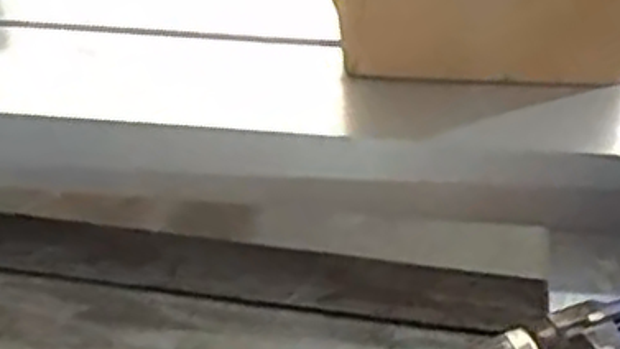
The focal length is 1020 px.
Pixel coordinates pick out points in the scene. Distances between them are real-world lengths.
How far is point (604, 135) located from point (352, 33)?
0.710 ft

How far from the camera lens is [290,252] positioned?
2.944 ft

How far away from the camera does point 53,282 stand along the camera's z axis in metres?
0.897

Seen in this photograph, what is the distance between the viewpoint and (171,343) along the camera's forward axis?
0.851 meters

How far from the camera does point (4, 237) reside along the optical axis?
933mm

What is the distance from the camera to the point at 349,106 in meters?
0.809

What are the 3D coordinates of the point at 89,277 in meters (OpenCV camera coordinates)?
(-0.186, 0.087, 0.897)

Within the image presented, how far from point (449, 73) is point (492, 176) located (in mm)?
91

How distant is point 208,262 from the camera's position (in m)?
0.899

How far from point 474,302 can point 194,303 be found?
0.773 feet

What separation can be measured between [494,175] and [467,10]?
0.482ft

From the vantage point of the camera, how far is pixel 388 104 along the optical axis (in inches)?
31.55

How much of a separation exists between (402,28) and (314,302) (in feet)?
0.819

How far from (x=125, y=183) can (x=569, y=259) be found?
38.1 cm

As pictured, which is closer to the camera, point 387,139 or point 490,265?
point 387,139

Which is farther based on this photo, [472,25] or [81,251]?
[81,251]

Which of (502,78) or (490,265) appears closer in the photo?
(502,78)

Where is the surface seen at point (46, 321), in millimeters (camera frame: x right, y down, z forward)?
(-215, 121, 874)

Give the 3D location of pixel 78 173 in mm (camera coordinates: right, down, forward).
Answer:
(-192, -1, 878)

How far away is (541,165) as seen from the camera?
795 millimetres

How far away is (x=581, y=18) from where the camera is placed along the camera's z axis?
0.730 metres
